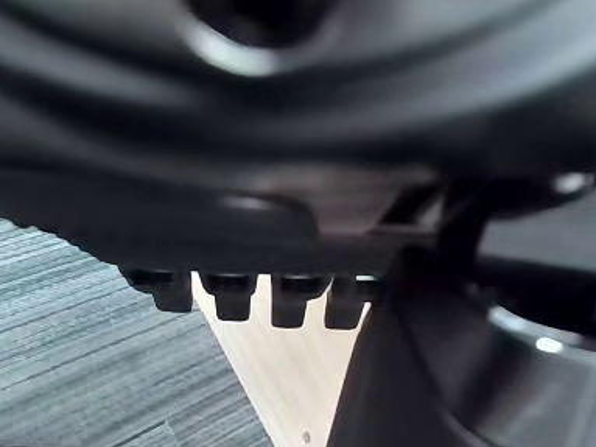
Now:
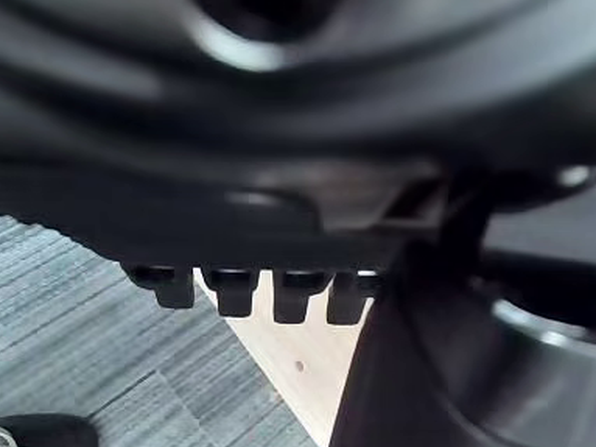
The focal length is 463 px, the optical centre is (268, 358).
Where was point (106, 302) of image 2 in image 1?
[129, 349]
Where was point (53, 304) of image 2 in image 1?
[77, 343]
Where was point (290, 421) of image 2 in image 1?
out of view
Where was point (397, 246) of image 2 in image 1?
on the gripper
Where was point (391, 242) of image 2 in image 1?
on the gripper
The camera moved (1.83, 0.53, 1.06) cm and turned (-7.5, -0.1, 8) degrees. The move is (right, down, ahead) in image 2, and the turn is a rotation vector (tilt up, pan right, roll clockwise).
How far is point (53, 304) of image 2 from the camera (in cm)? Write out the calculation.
In image 1: (77, 343)
Lens distortion: small
Corrected for the turn = (77, 343) rotated by (7.5, 0.1, -8) degrees = (72, 309)
Shift in x = 72 − 53 = 19 px
Pixels from centre = 72 − 268 = -196 px
Depth = (focal length × move right − pixels from centre × move ahead) ÷ shift = (463 × 1.83 − (-196) × 1.06) ÷ 19 = (847.29 − (-207.76)) ÷ 19 = 1055.05 ÷ 19 = 55.5 cm
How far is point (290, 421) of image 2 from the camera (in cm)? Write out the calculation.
In image 1: out of view, so can't triangulate
Estimated depth ≈ 64.6 cm
